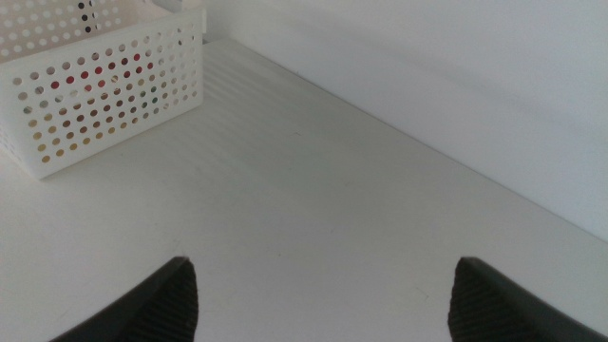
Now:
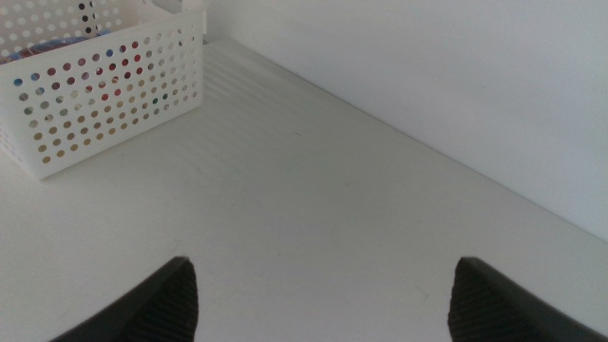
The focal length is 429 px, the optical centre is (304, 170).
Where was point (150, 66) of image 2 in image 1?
[150, 66]
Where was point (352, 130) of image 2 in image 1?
[352, 130]
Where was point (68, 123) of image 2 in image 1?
[67, 122]
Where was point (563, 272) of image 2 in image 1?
[564, 272]
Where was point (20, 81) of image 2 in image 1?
[19, 80]
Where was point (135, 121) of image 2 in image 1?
[134, 120]
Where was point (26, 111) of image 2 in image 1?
[25, 110]
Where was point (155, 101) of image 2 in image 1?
[154, 100]
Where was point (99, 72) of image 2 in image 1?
[98, 71]
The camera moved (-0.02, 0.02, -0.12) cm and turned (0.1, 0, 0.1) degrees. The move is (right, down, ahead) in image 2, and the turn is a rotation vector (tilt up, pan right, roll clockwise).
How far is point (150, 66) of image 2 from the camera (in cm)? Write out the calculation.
In image 1: (150, 66)
Lens distortion: small
Without the rotation = (150, 66) rotated by (-0.1, 0, -0.1) degrees = (150, 67)
Shift in y = 67 − 66 = 1 px, too small to triangulate
Depth by eye ≈ 50.4 cm
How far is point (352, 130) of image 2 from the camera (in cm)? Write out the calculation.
In image 1: (352, 130)
Lens distortion: small
Without the rotation = (352, 130) rotated by (-0.1, 0, -0.1) degrees = (352, 131)
Shift in y = 131 − 130 = 1 px, too small to triangulate
Depth by eye ≈ 61.0 cm
